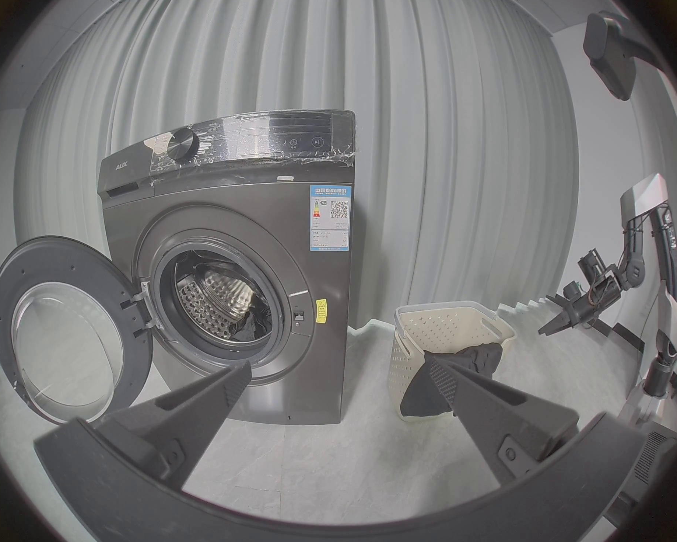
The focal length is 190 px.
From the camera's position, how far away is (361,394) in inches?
26.72

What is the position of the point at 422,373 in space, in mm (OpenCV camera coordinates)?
(210, 258, 424)

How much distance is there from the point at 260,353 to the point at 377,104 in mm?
1016

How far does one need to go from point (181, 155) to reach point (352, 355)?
945 mm

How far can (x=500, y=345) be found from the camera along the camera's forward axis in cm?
45.0

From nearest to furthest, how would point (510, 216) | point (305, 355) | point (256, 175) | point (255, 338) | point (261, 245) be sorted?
point (256, 175) < point (261, 245) < point (305, 355) < point (255, 338) < point (510, 216)

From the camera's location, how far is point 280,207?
0.297 meters

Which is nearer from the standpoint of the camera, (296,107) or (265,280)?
(265,280)

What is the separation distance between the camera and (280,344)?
15.96 inches

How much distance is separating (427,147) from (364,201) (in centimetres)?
41.6

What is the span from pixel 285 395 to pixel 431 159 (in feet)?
3.745

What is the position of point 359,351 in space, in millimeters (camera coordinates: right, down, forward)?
(103, 401, 905)

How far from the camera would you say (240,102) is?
599 millimetres

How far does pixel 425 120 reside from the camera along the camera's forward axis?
686 millimetres

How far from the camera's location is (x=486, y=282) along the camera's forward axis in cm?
104.3

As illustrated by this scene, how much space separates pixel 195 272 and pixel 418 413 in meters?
0.894

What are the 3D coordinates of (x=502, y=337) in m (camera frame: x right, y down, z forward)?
(0.566, 0.231, 0.517)

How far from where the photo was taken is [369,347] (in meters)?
0.936

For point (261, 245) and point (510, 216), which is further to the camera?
point (510, 216)

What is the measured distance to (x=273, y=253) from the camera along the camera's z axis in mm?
332

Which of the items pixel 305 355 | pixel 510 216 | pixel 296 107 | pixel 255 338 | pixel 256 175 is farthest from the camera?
pixel 510 216

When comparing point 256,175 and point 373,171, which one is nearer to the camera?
point 256,175

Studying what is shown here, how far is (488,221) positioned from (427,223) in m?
0.432
